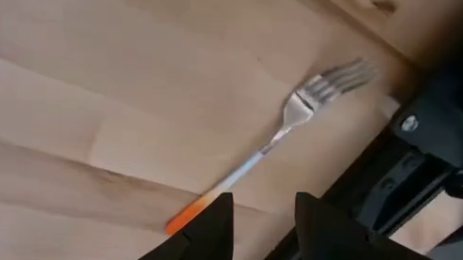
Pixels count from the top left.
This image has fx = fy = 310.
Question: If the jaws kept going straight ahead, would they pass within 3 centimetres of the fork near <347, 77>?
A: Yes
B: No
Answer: B

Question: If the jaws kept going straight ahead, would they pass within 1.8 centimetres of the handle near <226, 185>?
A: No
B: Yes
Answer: A

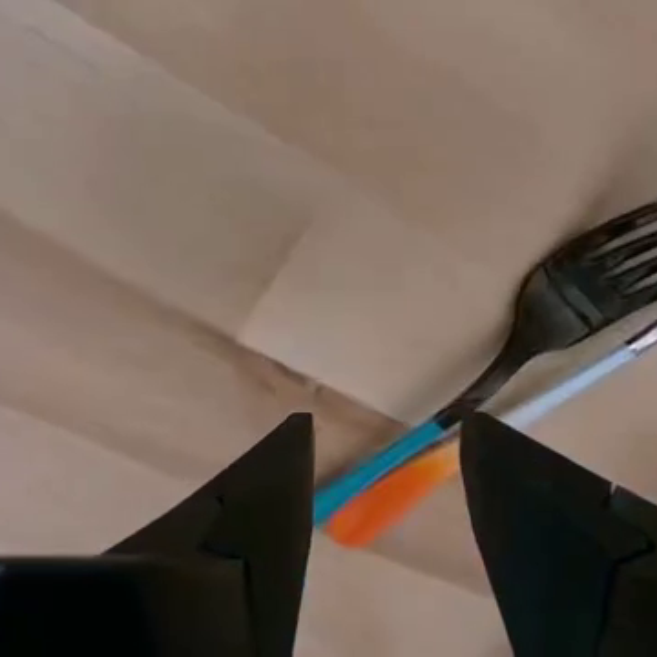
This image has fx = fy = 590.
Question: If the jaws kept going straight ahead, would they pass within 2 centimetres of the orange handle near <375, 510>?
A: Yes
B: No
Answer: B

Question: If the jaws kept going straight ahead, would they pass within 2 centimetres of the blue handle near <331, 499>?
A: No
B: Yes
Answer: A

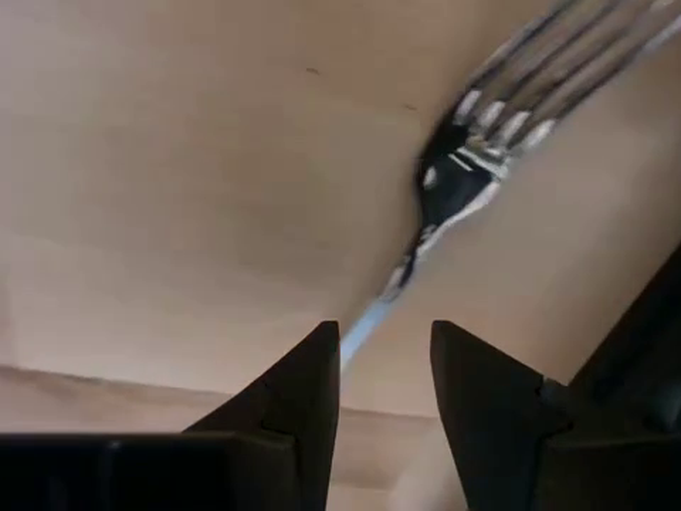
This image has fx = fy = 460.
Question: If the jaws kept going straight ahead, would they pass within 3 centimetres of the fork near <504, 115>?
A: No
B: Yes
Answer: A

